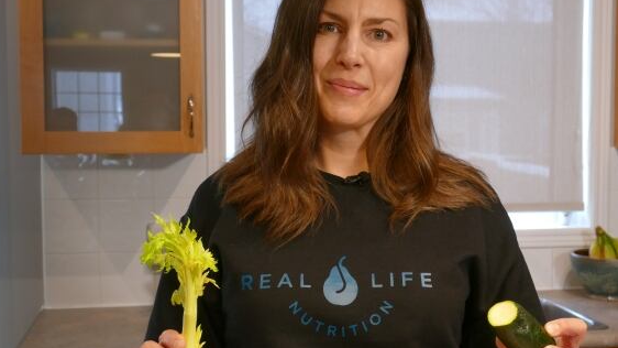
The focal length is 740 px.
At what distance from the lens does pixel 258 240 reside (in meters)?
1.28

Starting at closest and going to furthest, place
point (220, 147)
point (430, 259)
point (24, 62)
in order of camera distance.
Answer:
point (430, 259), point (24, 62), point (220, 147)

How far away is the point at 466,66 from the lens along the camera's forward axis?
8.35ft

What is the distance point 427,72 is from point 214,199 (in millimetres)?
470

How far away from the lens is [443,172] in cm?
138

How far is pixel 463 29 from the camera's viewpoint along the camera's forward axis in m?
2.54

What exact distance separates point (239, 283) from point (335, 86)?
381 mm

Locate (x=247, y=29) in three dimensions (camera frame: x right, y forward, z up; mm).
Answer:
(-201, 2452, 478)

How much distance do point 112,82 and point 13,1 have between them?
43cm

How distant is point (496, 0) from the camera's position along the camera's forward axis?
2546 millimetres

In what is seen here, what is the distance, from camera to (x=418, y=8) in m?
1.38

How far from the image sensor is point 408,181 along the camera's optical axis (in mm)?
1350

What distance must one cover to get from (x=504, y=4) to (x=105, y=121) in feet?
4.59

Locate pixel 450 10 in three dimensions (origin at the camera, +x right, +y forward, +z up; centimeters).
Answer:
(49, 253, 56)

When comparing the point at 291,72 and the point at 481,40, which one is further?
the point at 481,40

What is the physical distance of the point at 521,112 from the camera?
2.58 metres

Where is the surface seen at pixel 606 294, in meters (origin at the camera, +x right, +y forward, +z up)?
(0.98, 2.39, -0.40)

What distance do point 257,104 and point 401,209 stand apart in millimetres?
339

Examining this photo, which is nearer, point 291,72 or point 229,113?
point 291,72

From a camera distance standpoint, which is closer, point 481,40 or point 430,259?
point 430,259

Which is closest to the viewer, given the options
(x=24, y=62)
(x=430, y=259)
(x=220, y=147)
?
(x=430, y=259)

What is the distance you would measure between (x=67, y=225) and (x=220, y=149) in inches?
21.4

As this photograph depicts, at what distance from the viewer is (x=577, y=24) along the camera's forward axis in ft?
8.50
